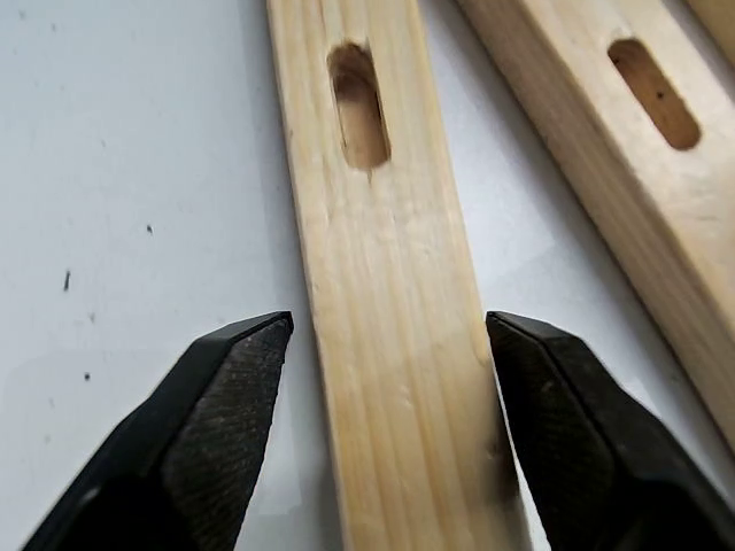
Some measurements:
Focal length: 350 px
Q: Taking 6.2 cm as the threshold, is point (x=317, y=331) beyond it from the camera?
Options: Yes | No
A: Yes
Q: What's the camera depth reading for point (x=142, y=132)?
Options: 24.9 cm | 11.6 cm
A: 11.6 cm
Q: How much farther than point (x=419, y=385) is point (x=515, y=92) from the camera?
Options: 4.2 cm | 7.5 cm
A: 4.2 cm
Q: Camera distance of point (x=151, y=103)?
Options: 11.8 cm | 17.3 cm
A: 11.8 cm
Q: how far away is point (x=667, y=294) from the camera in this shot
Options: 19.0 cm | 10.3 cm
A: 10.3 cm
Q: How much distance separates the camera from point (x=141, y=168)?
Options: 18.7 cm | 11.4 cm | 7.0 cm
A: 11.4 cm
